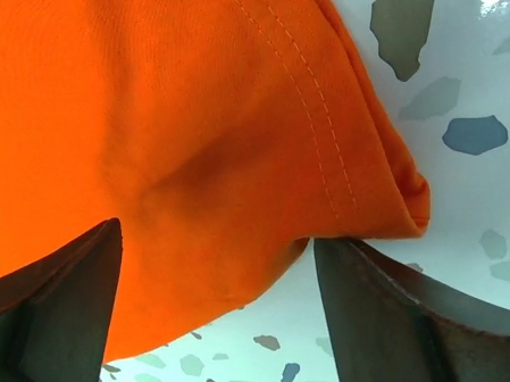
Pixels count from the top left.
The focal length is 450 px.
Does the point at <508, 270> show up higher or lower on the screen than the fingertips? lower
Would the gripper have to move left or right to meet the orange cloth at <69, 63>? left
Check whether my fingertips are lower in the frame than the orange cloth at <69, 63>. yes
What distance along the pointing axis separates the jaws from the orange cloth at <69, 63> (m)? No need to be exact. 0.04m
